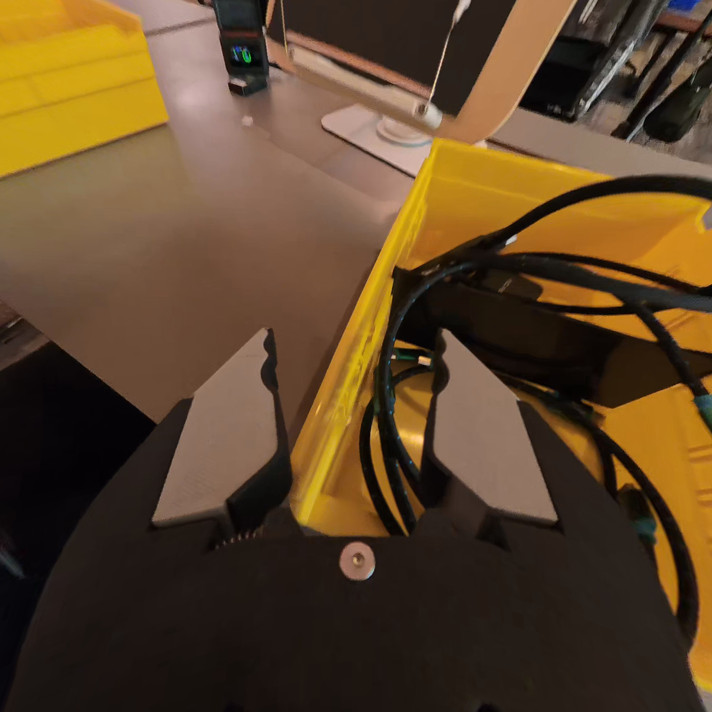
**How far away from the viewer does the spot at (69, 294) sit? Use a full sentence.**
The camera depth at the spot at (69, 294) is 27 cm.

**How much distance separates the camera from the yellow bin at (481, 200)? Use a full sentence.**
The range from the camera to the yellow bin at (481, 200) is 27 cm.

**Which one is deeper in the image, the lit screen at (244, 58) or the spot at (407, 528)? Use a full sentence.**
When the spot at (407, 528) and the lit screen at (244, 58) are compared by camera distance, the farther is the lit screen at (244, 58).

